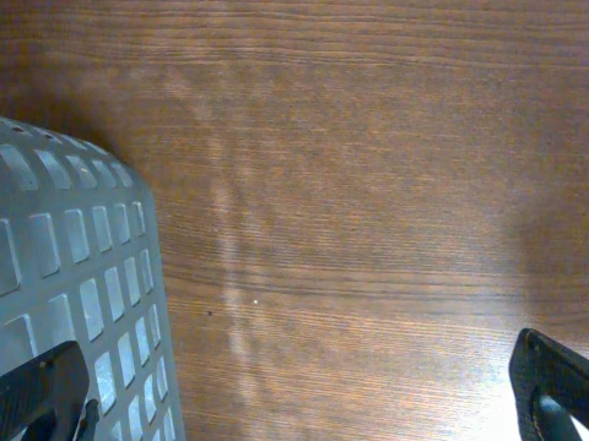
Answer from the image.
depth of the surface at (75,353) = 86 mm.
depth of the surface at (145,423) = 232 mm.
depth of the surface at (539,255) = 273 mm.
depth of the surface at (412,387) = 296 mm.
